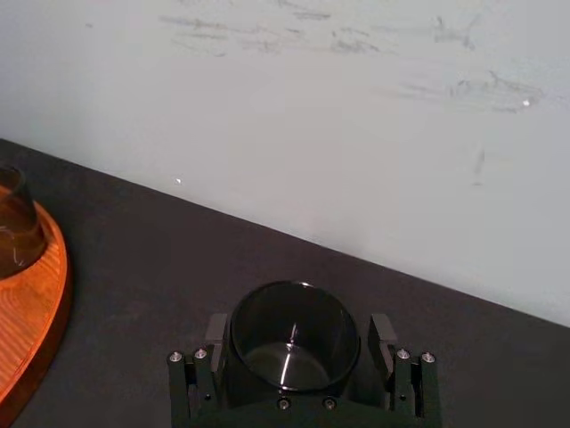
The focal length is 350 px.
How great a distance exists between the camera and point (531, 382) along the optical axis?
24.6cm

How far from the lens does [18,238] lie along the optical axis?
0.811ft

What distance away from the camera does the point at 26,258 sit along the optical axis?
257 millimetres

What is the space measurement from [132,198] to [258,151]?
5.80 inches

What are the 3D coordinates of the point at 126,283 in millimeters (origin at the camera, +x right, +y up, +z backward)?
(-122, -49, -267)

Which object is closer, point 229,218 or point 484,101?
point 484,101

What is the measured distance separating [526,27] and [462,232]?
0.151 meters

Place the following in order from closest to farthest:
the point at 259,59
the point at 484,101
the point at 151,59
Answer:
the point at 484,101
the point at 259,59
the point at 151,59

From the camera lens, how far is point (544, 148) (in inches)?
9.61

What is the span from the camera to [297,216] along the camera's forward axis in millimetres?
339

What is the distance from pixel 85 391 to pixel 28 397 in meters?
0.029

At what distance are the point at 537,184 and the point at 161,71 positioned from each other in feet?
1.049

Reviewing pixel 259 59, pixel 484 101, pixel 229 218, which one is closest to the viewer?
pixel 484 101

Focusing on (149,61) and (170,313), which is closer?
(170,313)

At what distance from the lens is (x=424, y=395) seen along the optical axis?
13.9 cm

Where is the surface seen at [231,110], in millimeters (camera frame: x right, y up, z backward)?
(-49, 96, -307)

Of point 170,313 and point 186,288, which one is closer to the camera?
point 170,313

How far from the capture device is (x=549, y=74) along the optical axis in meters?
0.223

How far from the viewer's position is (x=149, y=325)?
9.43 inches

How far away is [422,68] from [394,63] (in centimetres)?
2.0

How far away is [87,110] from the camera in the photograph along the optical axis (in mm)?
361

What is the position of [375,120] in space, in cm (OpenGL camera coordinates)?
(6.9, 7.7, -27.2)

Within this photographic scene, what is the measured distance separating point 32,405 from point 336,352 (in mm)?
168
